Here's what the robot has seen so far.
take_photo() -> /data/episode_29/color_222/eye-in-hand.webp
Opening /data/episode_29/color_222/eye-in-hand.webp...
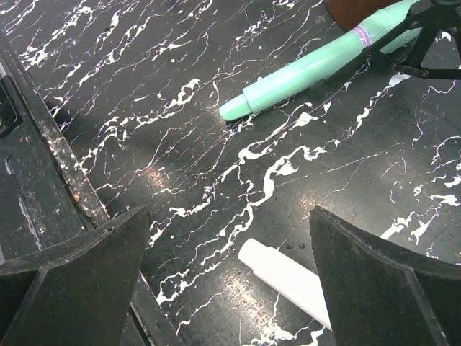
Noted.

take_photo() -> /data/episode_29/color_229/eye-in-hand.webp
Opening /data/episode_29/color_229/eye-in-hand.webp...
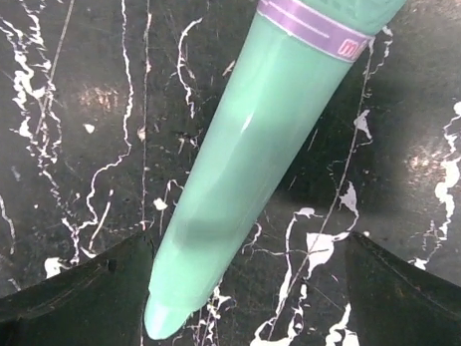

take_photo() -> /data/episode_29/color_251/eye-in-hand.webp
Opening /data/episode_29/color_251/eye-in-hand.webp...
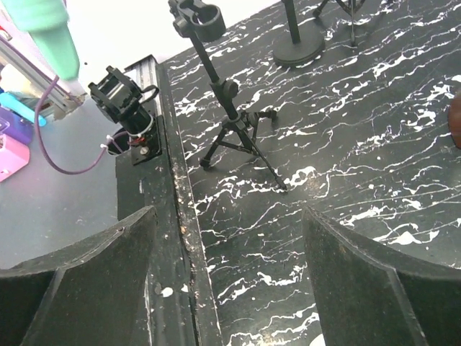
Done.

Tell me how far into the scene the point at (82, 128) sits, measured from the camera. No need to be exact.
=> 0.76m
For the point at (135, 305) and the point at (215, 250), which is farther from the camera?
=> the point at (215, 250)
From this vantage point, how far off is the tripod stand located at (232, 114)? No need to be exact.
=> 0.40m
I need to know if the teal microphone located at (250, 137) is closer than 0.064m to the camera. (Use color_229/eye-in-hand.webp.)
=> nope
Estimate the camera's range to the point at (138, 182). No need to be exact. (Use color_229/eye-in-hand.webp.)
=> 0.19m
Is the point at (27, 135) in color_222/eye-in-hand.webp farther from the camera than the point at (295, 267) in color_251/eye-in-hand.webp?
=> yep
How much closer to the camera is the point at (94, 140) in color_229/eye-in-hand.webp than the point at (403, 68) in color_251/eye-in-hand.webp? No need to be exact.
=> 0.29m
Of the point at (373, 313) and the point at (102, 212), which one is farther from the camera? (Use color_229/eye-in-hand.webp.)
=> the point at (102, 212)
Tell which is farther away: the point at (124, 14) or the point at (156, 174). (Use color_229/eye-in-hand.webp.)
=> the point at (156, 174)
